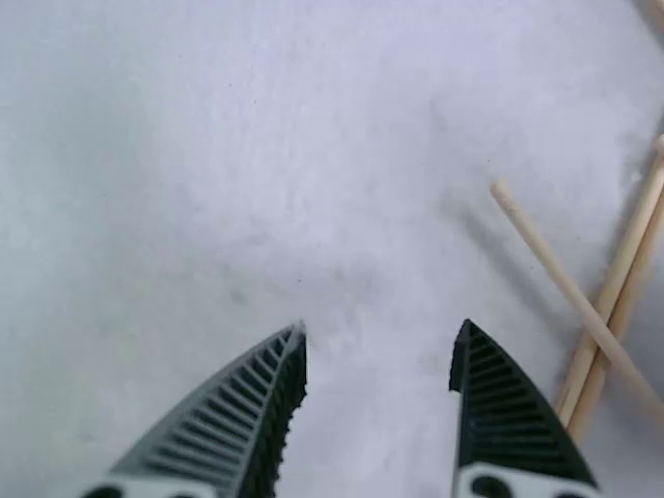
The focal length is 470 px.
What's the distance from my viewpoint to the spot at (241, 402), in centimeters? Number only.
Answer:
9.7
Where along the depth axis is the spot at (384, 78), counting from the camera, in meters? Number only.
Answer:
0.161
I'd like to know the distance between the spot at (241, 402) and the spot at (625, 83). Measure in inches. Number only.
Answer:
6.1
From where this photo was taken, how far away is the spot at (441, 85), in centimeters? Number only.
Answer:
15.9
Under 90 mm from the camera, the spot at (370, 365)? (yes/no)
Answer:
no
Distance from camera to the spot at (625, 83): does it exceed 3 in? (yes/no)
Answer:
yes
